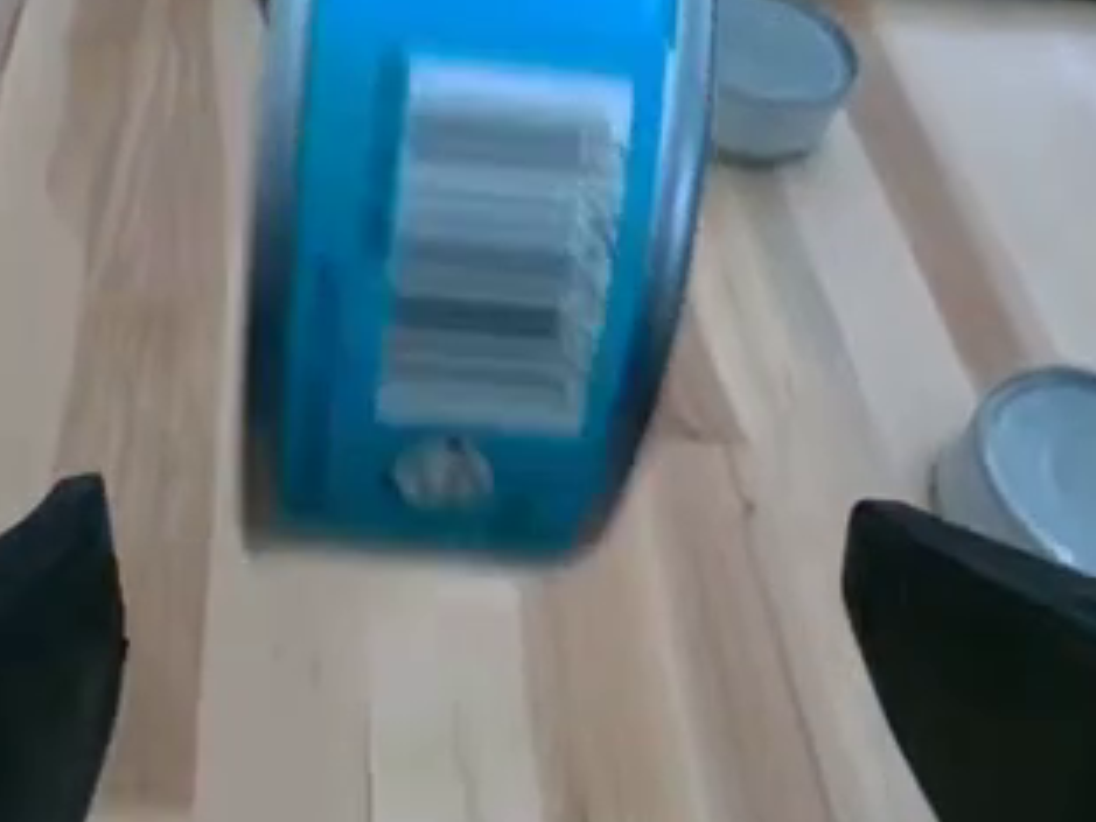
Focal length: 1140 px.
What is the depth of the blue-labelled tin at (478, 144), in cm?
9.8
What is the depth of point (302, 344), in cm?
10.2
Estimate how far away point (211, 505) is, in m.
0.333
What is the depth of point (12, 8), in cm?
47.1
